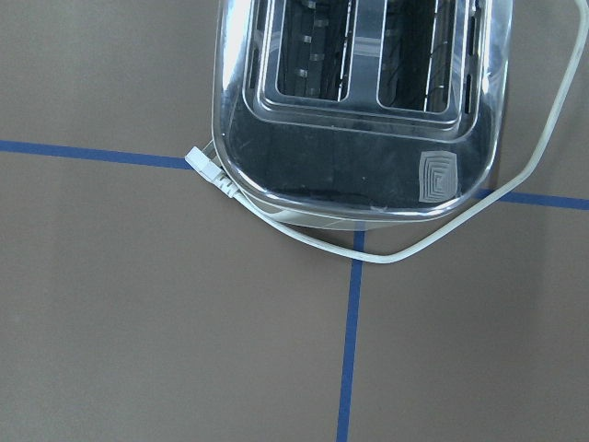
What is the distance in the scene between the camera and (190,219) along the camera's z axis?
0.397m

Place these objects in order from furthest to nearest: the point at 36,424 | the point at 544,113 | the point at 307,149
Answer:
the point at 544,113 > the point at 36,424 > the point at 307,149

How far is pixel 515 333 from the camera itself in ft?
1.307

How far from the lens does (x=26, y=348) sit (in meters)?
0.387

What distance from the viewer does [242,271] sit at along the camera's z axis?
1.297ft

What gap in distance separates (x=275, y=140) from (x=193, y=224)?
0.203 m

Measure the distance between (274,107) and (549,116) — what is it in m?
0.291

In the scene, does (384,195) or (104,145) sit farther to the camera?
(104,145)

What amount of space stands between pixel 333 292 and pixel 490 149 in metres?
0.212

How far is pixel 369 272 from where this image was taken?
398 mm

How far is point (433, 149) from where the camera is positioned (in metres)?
0.220

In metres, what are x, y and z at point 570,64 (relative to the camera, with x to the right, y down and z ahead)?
(0.249, -0.143, 0.384)

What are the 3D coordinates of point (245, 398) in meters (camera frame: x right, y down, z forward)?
(-0.045, 0.160, 0.389)

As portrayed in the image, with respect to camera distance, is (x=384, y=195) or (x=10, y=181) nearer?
(x=384, y=195)

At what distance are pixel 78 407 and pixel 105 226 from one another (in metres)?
0.166

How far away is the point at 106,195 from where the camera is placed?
396mm

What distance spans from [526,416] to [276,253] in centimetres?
27.7

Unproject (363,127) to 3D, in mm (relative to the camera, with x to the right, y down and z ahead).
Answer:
(35, -49, 220)

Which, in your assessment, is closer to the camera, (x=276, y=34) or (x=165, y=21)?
(x=276, y=34)

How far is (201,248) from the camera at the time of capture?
1.297ft

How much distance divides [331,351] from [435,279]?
118mm

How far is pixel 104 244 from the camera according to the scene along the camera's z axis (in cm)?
39.4

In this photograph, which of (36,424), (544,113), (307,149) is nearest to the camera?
(307,149)
